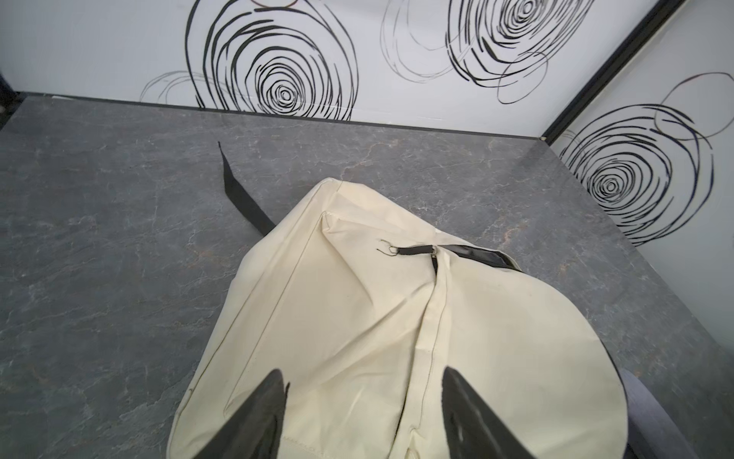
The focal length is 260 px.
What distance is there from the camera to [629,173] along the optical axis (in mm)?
623

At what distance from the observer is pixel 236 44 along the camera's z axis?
0.45 m

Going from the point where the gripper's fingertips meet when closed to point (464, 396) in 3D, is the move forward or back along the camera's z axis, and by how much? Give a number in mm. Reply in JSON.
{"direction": "back", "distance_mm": 18}

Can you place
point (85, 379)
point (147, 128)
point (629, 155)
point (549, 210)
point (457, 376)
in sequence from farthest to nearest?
1. point (629, 155)
2. point (549, 210)
3. point (147, 128)
4. point (85, 379)
5. point (457, 376)

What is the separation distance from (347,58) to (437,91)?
0.741 feet

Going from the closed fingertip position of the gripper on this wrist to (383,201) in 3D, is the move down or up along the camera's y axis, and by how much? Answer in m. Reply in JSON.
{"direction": "up", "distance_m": 0.095}

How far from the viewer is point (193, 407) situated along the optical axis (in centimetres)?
20.7

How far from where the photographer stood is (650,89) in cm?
58.3

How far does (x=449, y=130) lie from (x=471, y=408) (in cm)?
70.1

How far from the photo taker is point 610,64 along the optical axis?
2.067 ft

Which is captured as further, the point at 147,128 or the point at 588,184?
the point at 588,184

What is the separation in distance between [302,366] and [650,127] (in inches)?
33.96

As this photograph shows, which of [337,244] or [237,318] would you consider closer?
[237,318]

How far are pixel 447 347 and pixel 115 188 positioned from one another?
1.532 feet

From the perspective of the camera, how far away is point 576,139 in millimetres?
729

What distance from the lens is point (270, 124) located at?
496 millimetres

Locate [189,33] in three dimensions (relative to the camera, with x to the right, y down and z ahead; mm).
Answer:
(-292, -310, 426)

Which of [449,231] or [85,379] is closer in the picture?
[85,379]

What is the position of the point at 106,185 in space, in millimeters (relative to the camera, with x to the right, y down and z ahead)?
(-350, -60, 347)

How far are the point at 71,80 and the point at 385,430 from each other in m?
0.68

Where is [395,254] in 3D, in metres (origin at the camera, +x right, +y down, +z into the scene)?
(0.038, 0.026, 0.322)

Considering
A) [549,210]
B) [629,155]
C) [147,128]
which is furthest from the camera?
[629,155]

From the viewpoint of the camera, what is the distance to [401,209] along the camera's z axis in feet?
1.31

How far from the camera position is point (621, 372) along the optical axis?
0.35 m

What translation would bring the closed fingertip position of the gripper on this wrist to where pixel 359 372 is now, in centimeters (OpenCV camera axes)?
(-0.4, 7.3, 14.5)

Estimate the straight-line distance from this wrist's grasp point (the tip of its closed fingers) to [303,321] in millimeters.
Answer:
180

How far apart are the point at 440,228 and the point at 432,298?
0.617 feet
